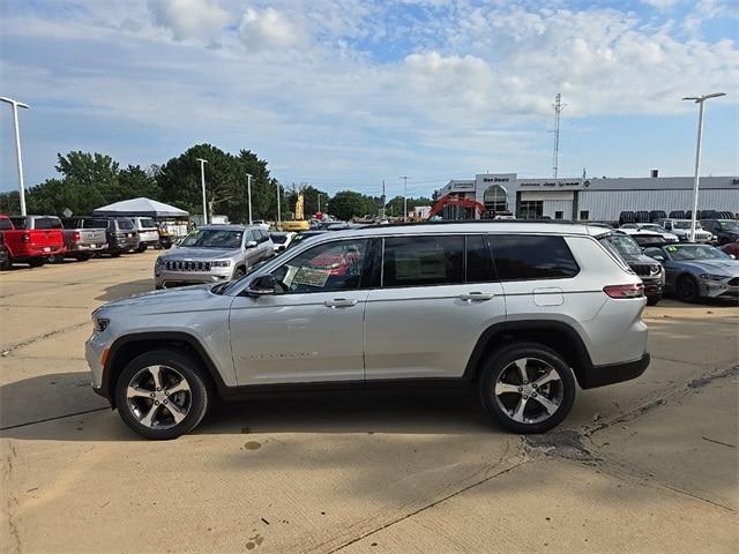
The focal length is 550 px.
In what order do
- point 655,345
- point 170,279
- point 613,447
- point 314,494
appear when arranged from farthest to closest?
1. point 170,279
2. point 655,345
3. point 613,447
4. point 314,494

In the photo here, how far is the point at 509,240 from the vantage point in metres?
4.53

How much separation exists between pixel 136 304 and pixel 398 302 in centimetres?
216

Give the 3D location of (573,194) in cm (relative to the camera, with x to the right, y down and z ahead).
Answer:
(2431, -985, 6550)

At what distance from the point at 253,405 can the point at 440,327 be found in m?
2.05

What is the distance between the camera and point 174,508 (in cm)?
338

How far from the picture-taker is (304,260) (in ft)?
14.7

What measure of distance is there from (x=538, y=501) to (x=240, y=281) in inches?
110

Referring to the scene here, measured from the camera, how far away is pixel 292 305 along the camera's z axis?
14.1ft

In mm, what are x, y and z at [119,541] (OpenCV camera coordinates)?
(-1391, 1474, 3055)

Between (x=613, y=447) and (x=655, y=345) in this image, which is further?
(x=655, y=345)

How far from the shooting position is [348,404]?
5.14 meters

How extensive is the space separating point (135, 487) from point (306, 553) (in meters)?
1.43

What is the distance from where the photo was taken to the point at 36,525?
128 inches

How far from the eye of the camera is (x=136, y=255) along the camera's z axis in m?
28.0

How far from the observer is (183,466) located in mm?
3941

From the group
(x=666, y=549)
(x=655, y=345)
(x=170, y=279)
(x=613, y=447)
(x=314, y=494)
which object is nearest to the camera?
(x=666, y=549)

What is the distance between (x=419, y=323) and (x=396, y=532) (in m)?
1.64

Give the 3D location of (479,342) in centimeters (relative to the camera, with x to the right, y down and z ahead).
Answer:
(87, 51, 431)

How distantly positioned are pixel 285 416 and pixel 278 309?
114 cm

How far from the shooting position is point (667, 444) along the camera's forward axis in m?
4.20

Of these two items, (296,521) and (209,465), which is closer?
(296,521)

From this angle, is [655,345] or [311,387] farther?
[655,345]
